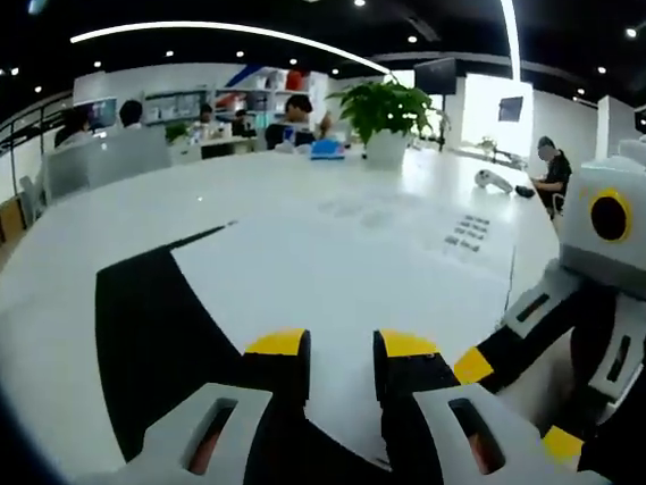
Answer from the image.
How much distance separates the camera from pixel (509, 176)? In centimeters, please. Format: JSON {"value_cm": 91.4}
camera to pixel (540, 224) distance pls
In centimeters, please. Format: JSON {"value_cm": 34.5}
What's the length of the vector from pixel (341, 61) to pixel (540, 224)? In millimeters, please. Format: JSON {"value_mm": 6998}
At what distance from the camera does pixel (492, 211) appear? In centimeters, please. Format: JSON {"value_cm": 39.2}
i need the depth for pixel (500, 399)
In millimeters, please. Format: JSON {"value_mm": 90}
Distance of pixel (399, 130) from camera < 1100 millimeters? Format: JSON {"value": true}
